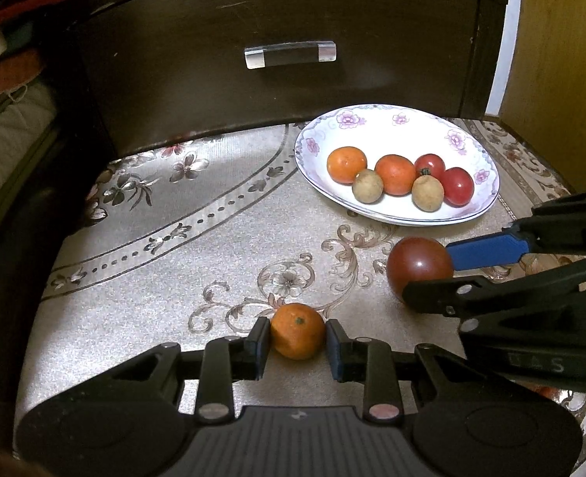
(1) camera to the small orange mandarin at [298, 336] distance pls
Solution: Looks like 13.5 centimetres.
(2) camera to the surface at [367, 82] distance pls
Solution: Looks like 28.8 centimetres.
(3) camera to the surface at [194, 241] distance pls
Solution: Looks like 22.0 centimetres.
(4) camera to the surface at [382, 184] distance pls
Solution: Looks like 21.4 centimetres.
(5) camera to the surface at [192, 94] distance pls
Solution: Looks like 27.5 centimetres.
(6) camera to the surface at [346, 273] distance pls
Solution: Looks like 19.2 centimetres.
